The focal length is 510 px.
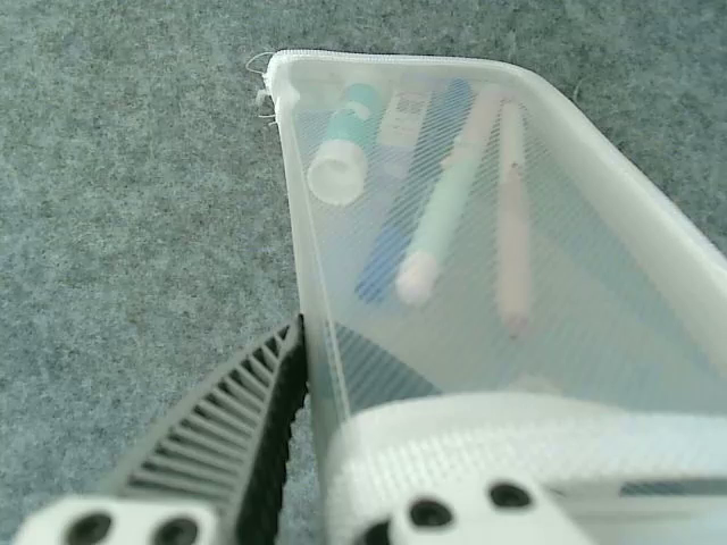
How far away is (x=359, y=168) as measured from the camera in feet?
0.653

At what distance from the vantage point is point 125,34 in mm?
251

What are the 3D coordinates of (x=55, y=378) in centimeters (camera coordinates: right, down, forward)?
(-14.1, 4.7, 23.6)

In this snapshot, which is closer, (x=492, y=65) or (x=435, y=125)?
(x=435, y=125)

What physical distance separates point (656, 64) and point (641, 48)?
11 mm

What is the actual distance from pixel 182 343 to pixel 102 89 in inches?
5.07

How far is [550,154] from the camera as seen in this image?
0.217m

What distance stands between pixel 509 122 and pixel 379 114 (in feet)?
0.182

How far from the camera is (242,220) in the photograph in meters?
0.242

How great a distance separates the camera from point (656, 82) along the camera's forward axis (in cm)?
26.4

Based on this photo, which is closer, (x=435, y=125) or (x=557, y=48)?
(x=435, y=125)

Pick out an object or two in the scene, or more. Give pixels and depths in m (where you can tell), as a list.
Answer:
- pale pencil [514,217]
- blue pen [392,233]
- white-capped tube [342,153]: 0.201 m
- teal pen [449,199]

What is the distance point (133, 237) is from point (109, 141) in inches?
1.92

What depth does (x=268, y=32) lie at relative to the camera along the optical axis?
0.252m

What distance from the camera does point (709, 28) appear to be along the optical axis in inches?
10.53

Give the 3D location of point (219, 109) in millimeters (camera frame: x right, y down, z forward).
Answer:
(-68, -79, 246)

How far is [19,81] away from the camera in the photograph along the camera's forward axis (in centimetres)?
24.9
